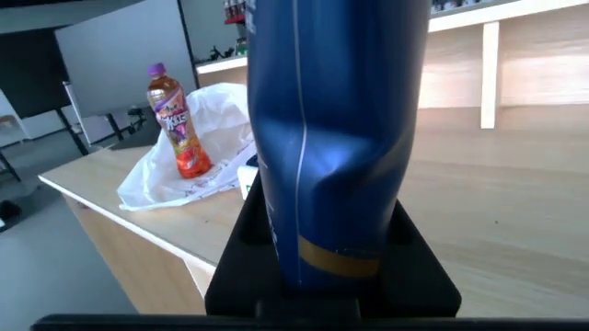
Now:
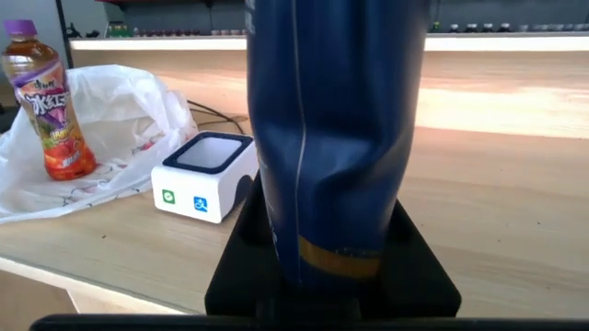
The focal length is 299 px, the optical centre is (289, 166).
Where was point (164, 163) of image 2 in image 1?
[247, 163]
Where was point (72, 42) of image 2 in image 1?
[198, 68]
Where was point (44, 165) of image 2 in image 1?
[177, 167]
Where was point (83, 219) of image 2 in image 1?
[196, 208]
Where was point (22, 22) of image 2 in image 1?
[157, 65]
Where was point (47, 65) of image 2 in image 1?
[172, 93]
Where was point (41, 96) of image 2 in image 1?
[170, 116]
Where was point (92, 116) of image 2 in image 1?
[210, 126]
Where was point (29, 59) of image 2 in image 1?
[162, 91]
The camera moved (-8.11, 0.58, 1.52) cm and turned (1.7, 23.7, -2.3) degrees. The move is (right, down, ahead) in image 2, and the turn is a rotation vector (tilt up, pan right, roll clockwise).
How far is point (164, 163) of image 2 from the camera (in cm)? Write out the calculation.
Same point in image 1: (247, 163)
Lens distortion: small
Without the rotation = (247, 163) rotated by (-1.7, -23.7, 2.3) degrees = (104, 167)
Shift in x = 104 − 164 = -60 px
Pixels from centre = 104 − 289 = -185 px
Depth = (focal length × move right − pixels from centre × move ahead) / shift = (299 × (-8.11) − (-185) × 1.52) / (-60) = (-2424.89 − (-281.2)) / (-60) = -2143.69 / (-60) = 35.7 cm
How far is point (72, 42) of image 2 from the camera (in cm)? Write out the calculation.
Same point in image 1: (198, 68)
Lens distortion: small
Without the rotation = (198, 68) rotated by (-1.7, -23.7, 2.3) degrees = (40, 47)
Shift in x = 40 − 72 = -32 px
Pixels from centre = 40 − 289 = -249 px
Depth = (focal length × move right − pixels from centre × move ahead) / shift = (299 × (-8.11) − (-249) × 1.52) / (-32) = (-2424.89 − (-378.48)) / (-32) = -2046.41 / (-32) = 64.0 cm
